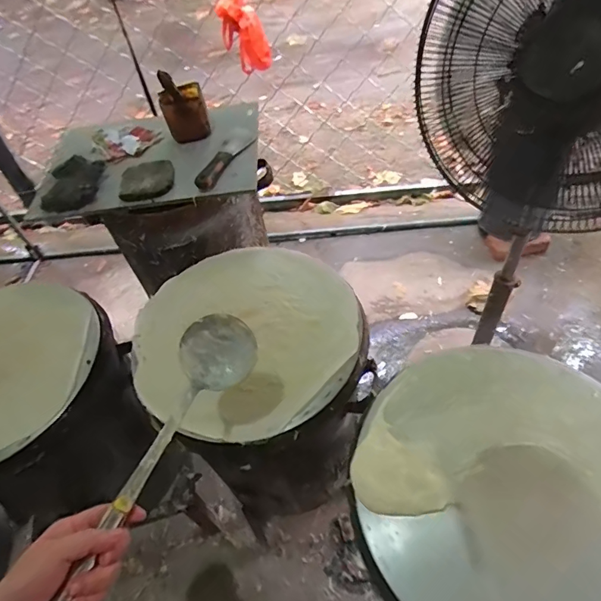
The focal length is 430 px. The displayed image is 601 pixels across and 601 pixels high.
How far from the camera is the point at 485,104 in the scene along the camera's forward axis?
0.805 meters

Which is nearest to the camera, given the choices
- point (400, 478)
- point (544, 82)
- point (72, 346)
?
point (400, 478)

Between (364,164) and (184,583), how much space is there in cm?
226.4

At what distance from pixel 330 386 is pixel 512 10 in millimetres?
692

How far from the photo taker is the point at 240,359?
0.578m

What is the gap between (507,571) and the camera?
480mm

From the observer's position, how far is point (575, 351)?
5.144ft

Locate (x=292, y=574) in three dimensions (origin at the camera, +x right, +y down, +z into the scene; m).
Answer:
(-0.022, 0.763, 1.208)

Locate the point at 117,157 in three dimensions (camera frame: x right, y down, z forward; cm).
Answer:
(-43.0, -33.6, 101.8)

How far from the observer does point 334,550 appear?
1246 mm

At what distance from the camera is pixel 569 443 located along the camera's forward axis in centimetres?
55.6

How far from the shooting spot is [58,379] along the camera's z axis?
0.793 meters

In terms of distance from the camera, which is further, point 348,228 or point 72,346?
point 348,228

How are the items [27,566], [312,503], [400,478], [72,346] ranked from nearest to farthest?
[27,566]
[400,478]
[72,346]
[312,503]

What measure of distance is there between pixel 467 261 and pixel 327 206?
78.9 cm

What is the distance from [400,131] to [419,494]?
7.722 feet

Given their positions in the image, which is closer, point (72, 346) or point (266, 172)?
point (72, 346)

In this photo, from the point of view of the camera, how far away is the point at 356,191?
2404 mm

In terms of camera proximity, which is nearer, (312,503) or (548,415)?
(548,415)

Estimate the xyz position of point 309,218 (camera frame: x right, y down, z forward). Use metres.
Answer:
(0.044, -0.424, 2.230)

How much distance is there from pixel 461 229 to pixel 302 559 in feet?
4.950

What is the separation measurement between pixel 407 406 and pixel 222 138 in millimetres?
741

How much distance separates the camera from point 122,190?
0.902m
